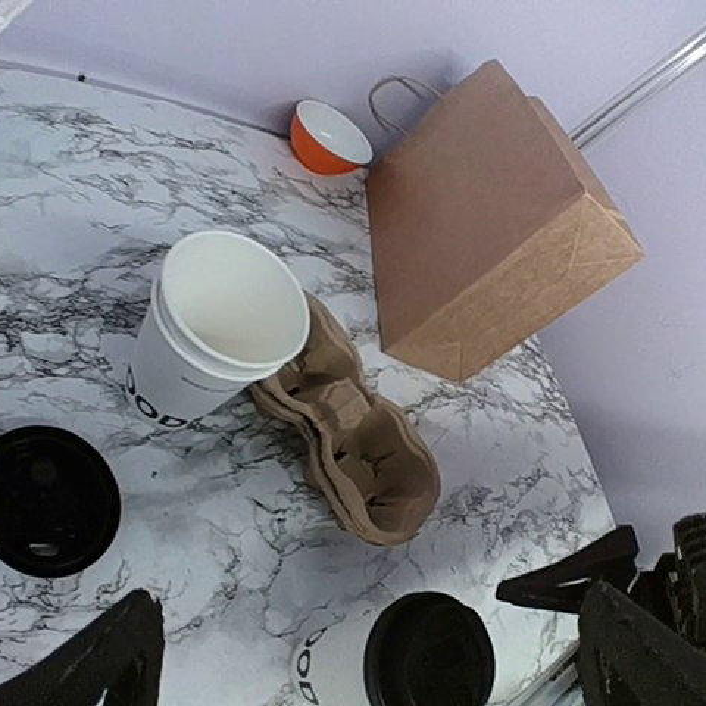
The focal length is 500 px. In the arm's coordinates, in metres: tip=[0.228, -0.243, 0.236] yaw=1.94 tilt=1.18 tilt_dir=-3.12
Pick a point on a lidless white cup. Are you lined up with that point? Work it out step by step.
Lidless white cup: at (227, 319)
Where the gripper would land if lowered vertically: (126, 635)
Offset right in the image: about 0.006 m
Offset up in the image: about 0.183 m
Image right, in the arm's axes = (cos(yaw), sin(yaw)) = (cos(1.94), sin(1.94)) = (-0.361, 0.933)
Image up, in the arm's axes = (-sin(yaw), cos(yaw)) = (-0.933, -0.361)
Move = offset right * image right + offset up * image up = 0.006 * (-0.361, 0.933) + 0.183 * (-0.933, -0.361) = (-0.173, -0.060) m
Goal = tip + move = (0.228, -0.243) + (-0.173, -0.060) = (0.055, -0.303) m
Length of the move = sqrt((-0.173)^2 + (-0.060)^2) = 0.183 m
Lined up (within 0.02 m)? 0.183 >= 0.02, so no
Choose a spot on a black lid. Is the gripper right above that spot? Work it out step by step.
Black lid: at (43, 491)
Where the gripper would land if lowered vertically: (126, 635)
Offset right in the image: about -0.067 m
Offset up in the image: about 0.072 m
Image right, in the arm's axes = (cos(yaw), sin(yaw)) = (cos(1.94), sin(1.94)) = (-0.361, 0.933)
Image up, in the arm's axes = (-sin(yaw), cos(yaw)) = (-0.933, -0.361)
Move = offset right * image right + offset up * image up = -0.067 * (-0.361, 0.933) + 0.072 * (-0.933, -0.361) = (-0.043, -0.089) m
Goal = tip + move = (0.228, -0.243) + (-0.043, -0.089) = (0.185, -0.332) m
Length of the move = sqrt((-0.043)^2 + (-0.089)^2) = 0.099 m
Lined up (within 0.02 m)? 0.099 >= 0.02, so no
